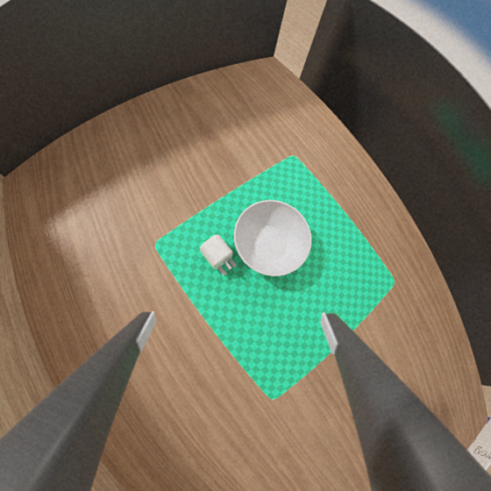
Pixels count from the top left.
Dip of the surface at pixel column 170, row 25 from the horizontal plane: 90 deg
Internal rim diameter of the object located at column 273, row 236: 13 centimetres
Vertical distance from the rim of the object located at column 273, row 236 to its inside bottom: 4 centimetres
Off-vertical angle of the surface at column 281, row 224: 51 deg
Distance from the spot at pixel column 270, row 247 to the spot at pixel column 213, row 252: 11 centimetres
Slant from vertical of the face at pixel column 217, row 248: 89 deg
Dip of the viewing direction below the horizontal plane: 74 deg
